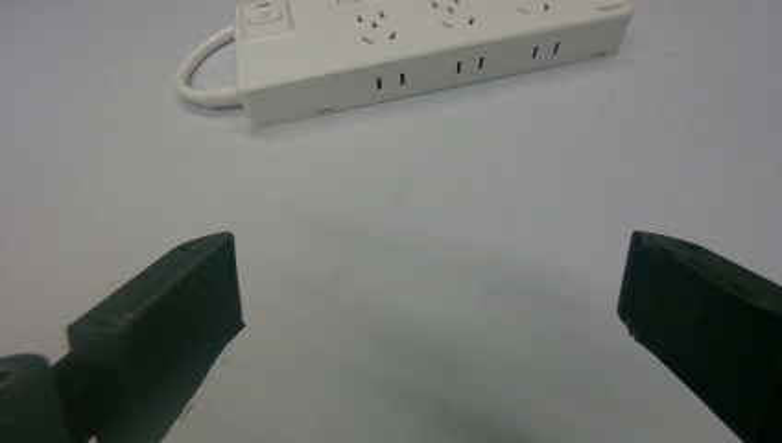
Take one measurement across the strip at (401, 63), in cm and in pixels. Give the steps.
Real size ≈ 22.9 cm
Opposite edges: (183, 63), (568, 63)
Size in pixels = 568 − 183 = 385 px
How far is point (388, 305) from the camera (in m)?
0.151
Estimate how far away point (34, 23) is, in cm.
29.9
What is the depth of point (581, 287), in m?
0.151
